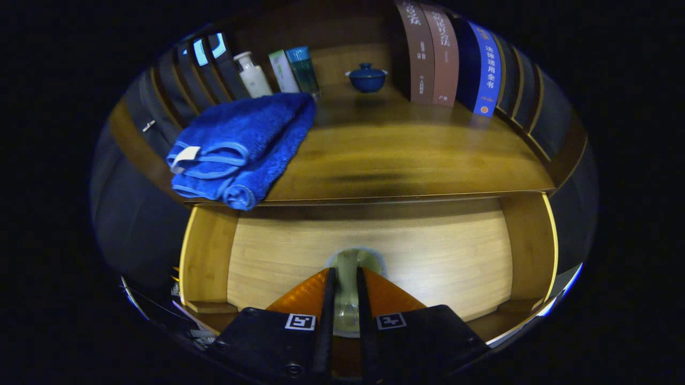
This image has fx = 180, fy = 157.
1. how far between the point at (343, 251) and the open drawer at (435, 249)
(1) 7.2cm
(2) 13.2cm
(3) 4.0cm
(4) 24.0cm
2
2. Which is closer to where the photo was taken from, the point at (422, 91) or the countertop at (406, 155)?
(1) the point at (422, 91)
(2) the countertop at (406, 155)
2
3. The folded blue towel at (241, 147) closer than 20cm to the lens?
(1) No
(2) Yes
2
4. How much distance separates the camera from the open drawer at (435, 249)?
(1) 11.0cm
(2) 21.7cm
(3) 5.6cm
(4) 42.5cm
2
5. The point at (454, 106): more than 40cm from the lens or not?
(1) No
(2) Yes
1
